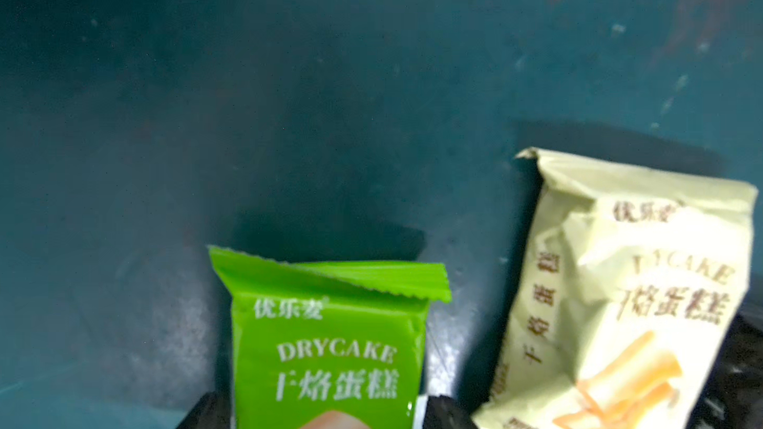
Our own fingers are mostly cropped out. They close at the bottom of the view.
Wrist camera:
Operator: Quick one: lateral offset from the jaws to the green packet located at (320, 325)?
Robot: I'd say 0.2 cm left.
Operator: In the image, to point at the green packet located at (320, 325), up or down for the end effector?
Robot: Up, as the camera sees it.
